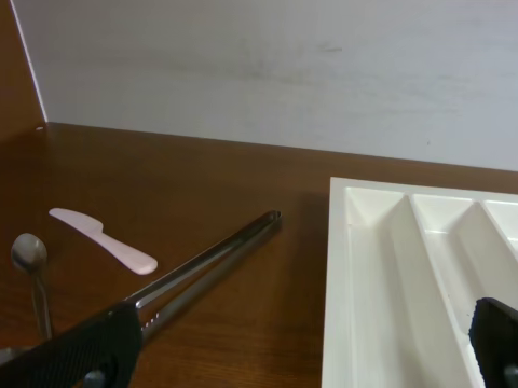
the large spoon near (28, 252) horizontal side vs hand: left
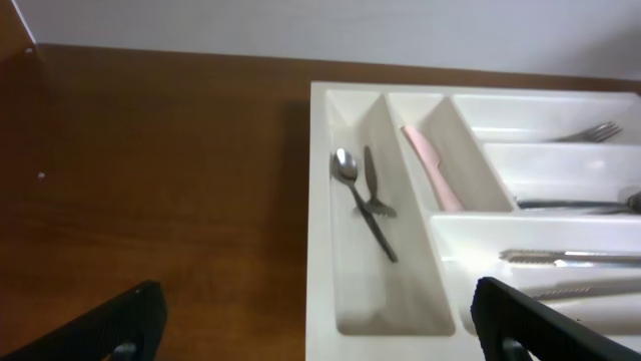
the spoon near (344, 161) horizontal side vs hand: right
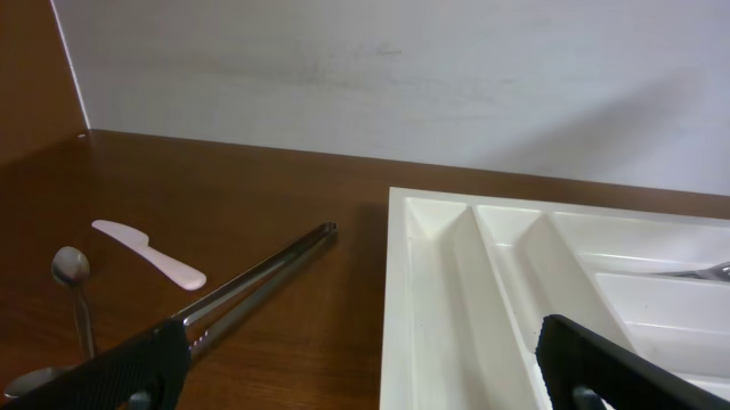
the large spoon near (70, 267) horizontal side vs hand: left
